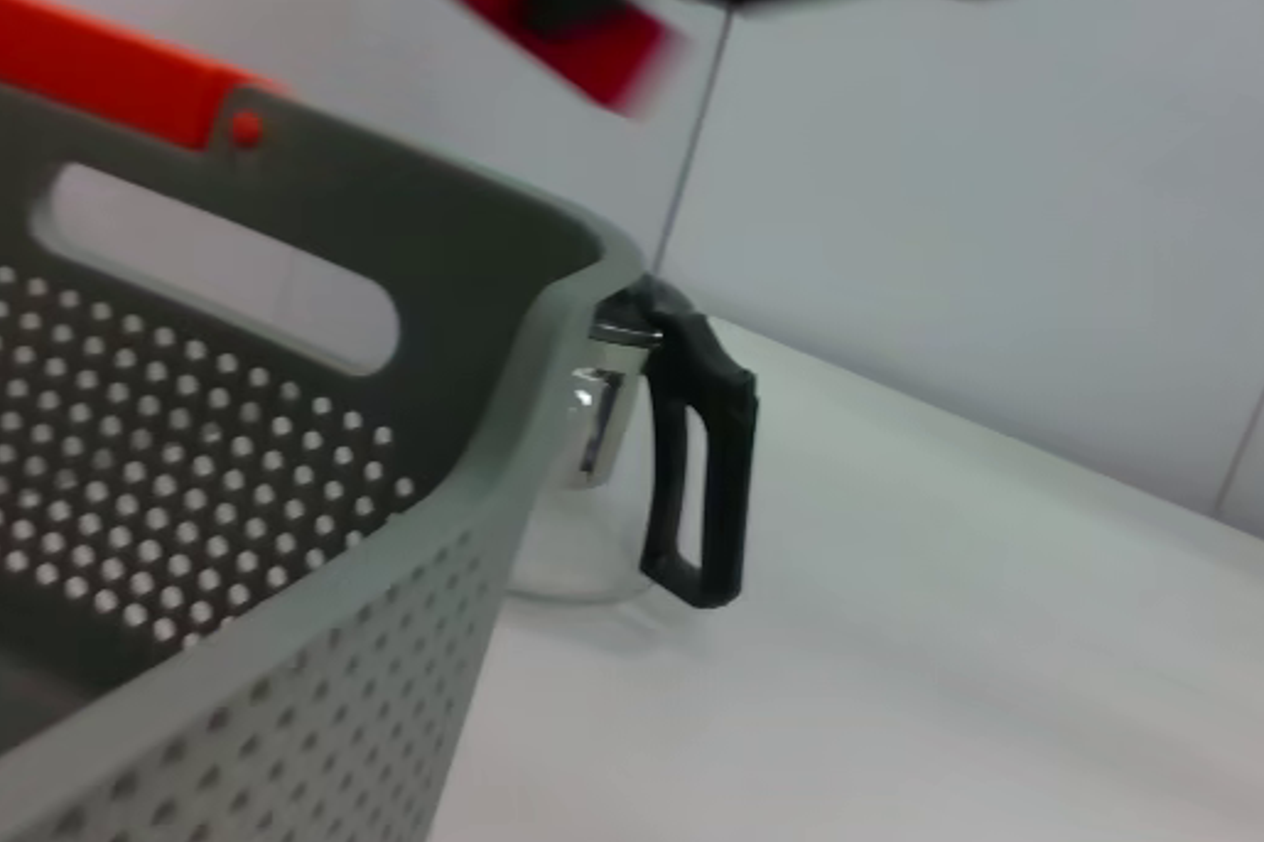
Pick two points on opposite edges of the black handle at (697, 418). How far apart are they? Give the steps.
True span ~ 11.1 cm
Endpoints: (696, 309), (701, 606)
Apparent span = sqrt((701 - 696)**2 + (606 - 309)**2) = 297 px
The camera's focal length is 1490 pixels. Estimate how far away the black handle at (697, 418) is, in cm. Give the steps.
Depth = focal length * true span / apparent span = 1490 * 11.1 / 297 = 55.7 cm
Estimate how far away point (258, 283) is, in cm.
62.5
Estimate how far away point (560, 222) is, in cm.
35.5
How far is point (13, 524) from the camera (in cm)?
42.6
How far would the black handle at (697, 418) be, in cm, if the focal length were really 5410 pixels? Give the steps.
Depth = focal length * true span / apparent span = 5410 * 11.1 / 297 = 202.2 cm
